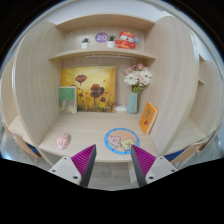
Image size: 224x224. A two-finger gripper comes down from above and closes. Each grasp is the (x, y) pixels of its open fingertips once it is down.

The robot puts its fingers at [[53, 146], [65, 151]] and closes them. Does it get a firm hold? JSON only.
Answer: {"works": false, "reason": "slips"}

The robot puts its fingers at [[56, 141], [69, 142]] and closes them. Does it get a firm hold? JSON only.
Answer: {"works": true}

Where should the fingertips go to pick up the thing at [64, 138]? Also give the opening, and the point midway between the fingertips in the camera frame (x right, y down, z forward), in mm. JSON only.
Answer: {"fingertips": [[56, 142], [68, 144]], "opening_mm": 88, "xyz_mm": [-292, 187, 429]}

